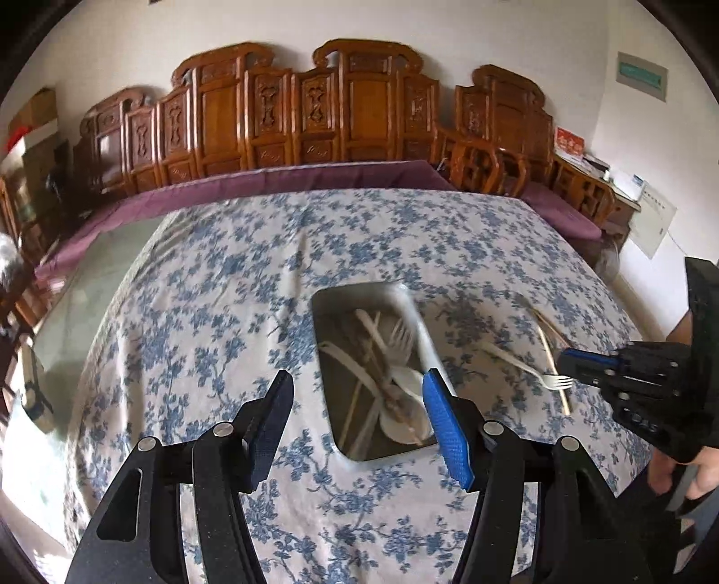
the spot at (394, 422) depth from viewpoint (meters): 0.269
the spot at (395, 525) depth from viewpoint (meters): 0.197
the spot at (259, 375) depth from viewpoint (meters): 0.304
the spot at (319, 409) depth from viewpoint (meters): 0.281
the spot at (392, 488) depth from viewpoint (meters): 0.224
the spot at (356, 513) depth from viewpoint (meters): 0.205
